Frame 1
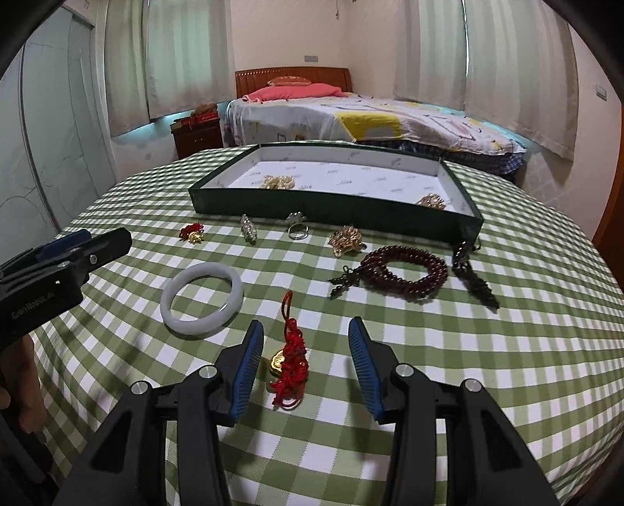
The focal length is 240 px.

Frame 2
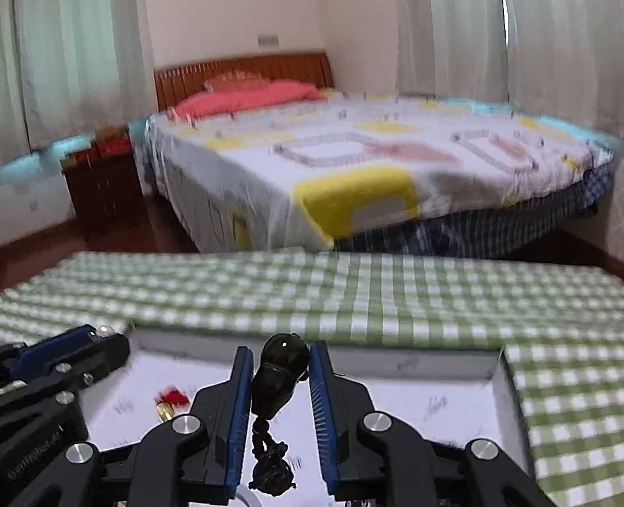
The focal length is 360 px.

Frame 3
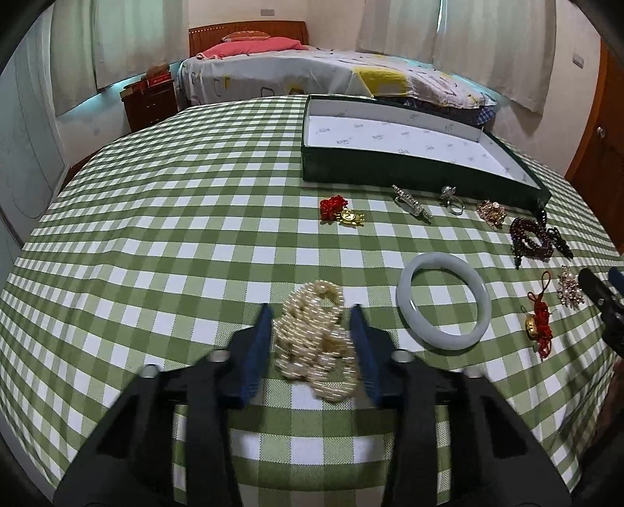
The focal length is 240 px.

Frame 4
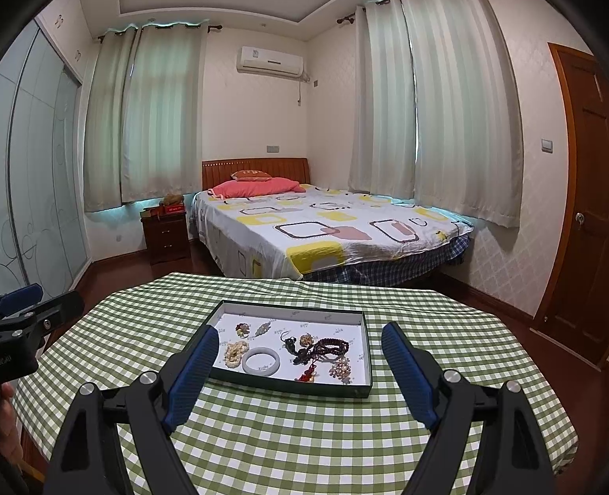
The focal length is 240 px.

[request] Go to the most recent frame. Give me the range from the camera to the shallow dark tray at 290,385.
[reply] 32.5 cm
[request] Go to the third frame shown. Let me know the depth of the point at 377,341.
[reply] 8.8 cm
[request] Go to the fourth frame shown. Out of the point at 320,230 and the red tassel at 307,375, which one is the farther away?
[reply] the point at 320,230
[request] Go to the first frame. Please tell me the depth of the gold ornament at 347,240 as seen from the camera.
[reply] 20.5 cm
